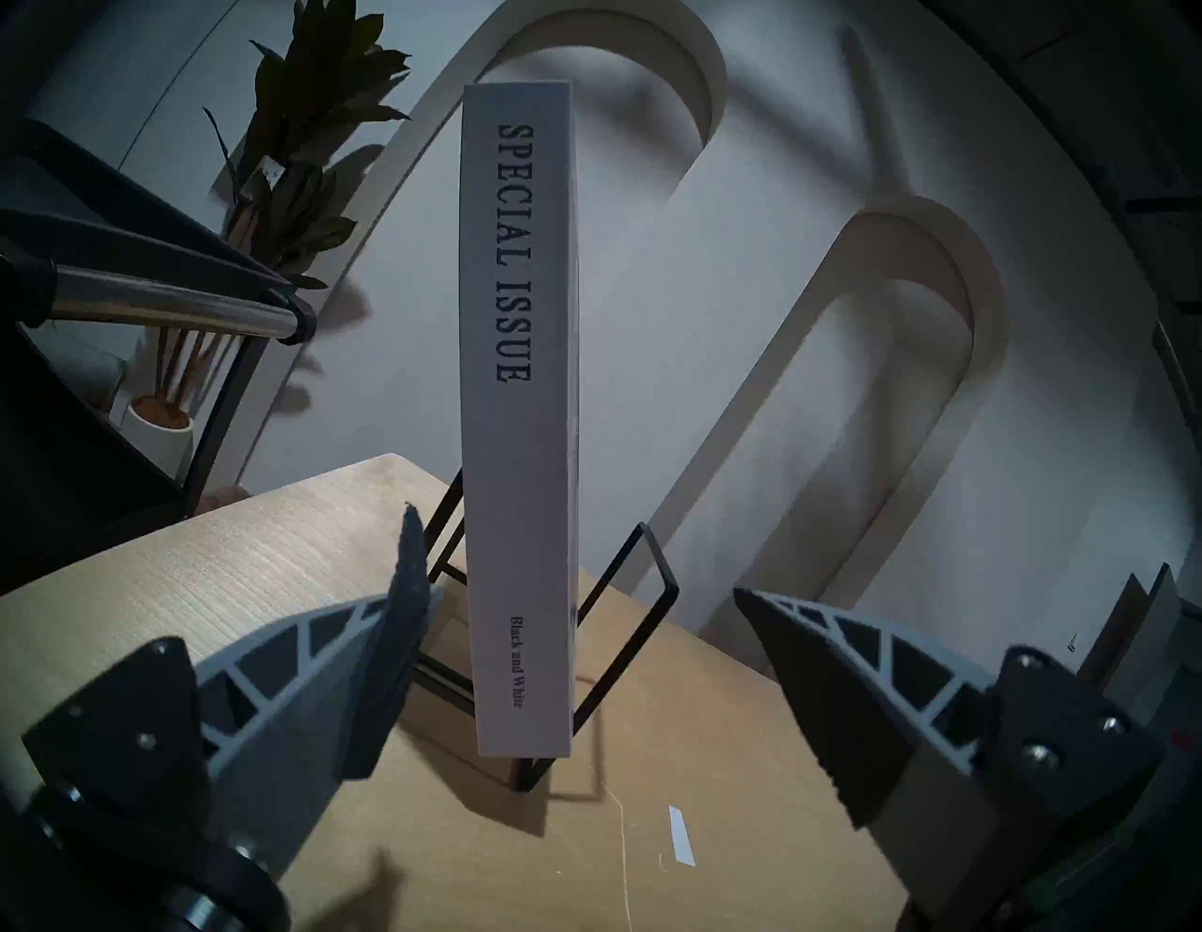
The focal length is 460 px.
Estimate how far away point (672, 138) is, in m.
1.438
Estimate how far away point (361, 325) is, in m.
1.496
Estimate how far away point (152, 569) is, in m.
0.196
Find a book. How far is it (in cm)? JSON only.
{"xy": [519, 315], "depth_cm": 15.4}
